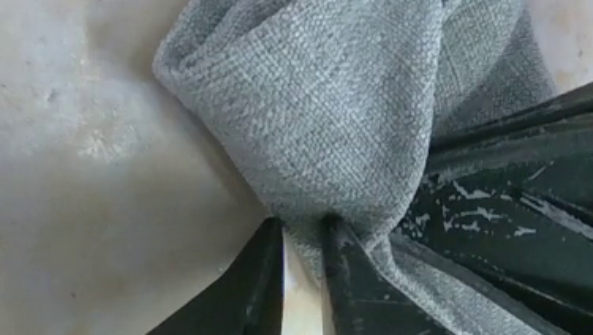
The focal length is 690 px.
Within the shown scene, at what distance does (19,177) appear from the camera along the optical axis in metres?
0.116

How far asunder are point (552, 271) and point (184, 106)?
83 millimetres

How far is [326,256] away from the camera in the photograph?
0.127 metres

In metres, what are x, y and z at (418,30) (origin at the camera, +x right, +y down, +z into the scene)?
(0.024, -0.027, 0.136)

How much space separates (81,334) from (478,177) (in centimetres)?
8.3

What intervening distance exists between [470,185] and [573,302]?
3.4cm

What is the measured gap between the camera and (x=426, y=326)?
3.49 inches

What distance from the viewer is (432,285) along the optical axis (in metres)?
0.150

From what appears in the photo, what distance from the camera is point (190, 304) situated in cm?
9.8

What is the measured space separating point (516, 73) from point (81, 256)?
0.368 ft

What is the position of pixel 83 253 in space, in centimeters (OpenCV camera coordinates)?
(-3.9, 1.6, 12.6)

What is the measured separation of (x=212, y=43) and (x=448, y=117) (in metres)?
0.064

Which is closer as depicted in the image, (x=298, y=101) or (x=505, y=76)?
(x=298, y=101)

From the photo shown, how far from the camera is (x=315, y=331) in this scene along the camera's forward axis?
0.169 meters

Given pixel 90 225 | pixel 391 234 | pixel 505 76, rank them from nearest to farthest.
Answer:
pixel 90 225 < pixel 391 234 < pixel 505 76

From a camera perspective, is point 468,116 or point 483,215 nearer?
point 483,215

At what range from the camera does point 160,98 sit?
13.0cm

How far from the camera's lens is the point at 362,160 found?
0.136m

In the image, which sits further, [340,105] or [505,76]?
[505,76]

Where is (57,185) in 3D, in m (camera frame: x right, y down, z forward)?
(-0.042, 0.003, 0.121)

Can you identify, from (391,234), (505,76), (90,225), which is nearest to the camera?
(90,225)

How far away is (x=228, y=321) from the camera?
90 millimetres

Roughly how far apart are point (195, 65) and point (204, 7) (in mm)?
14
